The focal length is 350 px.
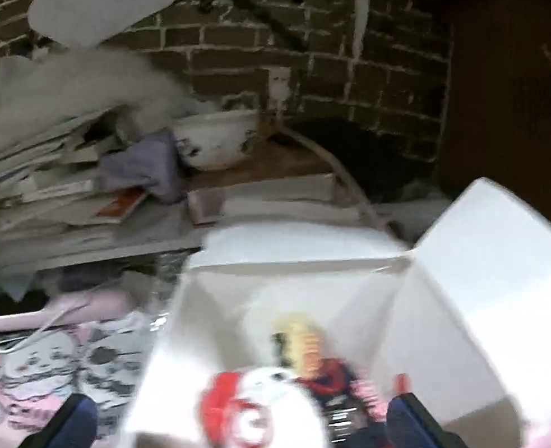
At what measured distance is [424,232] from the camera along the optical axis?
42.0 cm

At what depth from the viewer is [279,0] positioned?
1.887 ft

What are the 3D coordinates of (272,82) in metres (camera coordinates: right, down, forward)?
(-0.002, -0.281, 0.638)

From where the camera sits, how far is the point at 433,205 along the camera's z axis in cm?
44.0

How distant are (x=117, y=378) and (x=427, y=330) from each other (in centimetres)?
27.9

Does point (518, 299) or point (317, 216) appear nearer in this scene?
point (518, 299)

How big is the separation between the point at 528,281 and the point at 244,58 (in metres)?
0.619

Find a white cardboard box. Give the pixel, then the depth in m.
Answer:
(496, 275), 0.155 m

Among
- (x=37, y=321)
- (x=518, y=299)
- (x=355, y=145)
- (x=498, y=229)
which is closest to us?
(x=518, y=299)

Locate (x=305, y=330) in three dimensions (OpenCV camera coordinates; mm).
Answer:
(21, 71, 224)

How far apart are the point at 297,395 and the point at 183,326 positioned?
0.267ft

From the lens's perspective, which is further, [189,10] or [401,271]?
[189,10]

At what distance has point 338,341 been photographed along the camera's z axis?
247mm

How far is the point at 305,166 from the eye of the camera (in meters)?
0.394

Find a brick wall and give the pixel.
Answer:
(300, 45)

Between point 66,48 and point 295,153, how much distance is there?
1.735ft

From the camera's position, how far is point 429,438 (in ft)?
0.234

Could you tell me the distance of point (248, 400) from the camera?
0.442 feet

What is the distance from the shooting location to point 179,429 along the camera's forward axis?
0.419 ft
